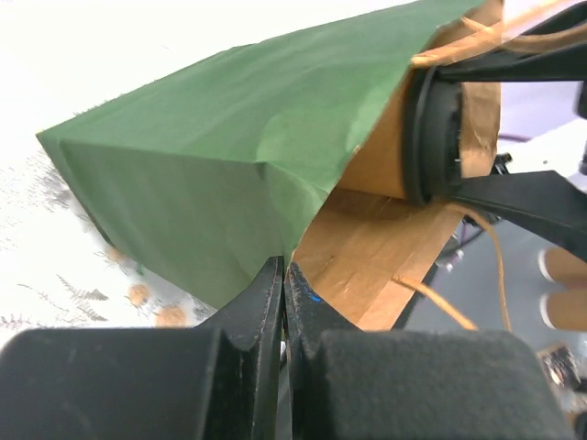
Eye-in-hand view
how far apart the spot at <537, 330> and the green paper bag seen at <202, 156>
28.3 in
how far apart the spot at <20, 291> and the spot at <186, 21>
13.8 in
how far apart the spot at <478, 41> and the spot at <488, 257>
20.6 in
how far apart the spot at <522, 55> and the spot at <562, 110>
23.1 in
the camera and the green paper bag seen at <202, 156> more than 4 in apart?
yes
